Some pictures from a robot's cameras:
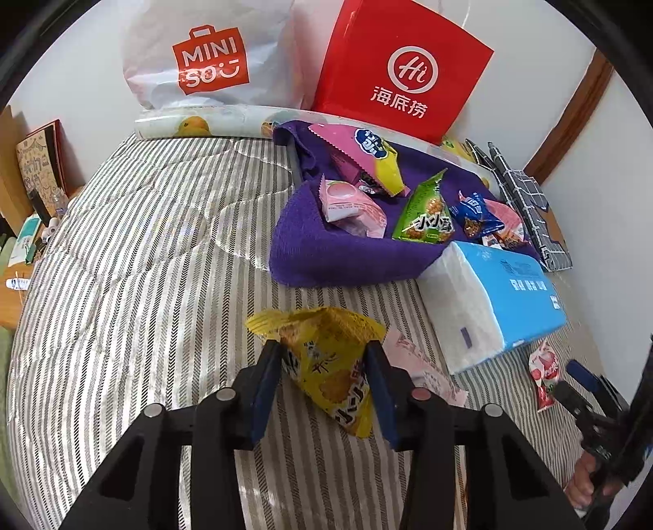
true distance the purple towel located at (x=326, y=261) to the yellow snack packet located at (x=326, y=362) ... 0.069m
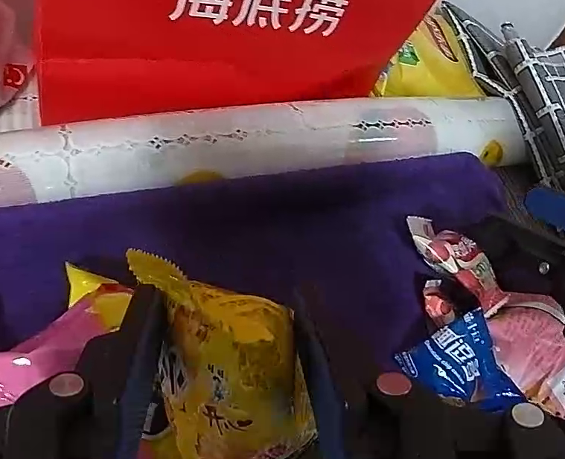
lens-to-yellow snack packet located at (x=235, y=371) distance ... 0.095m
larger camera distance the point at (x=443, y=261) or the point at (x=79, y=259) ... the point at (x=443, y=261)
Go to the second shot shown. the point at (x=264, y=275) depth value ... 0.229m
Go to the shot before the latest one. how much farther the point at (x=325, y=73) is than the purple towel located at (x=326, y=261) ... 0.140m
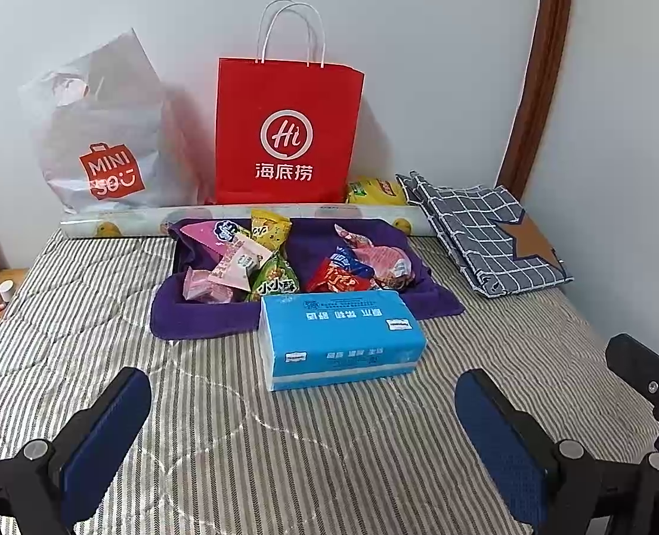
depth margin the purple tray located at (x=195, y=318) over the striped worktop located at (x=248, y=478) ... 0.111m
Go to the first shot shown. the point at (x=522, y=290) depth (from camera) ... 0.148m
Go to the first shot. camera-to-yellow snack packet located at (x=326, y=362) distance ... 0.116m
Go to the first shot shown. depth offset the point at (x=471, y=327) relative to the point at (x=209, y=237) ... -0.032m
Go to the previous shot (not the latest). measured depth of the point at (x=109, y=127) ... 0.191m
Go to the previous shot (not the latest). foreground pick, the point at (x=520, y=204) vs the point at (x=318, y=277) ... the point at (x=318, y=277)
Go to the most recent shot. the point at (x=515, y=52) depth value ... 0.649m
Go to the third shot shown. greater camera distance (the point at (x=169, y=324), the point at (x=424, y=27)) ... the point at (x=424, y=27)
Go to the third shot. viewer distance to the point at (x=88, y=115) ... 0.391m
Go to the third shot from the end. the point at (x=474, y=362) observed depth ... 0.141m
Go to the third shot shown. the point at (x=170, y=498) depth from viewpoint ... 0.226m
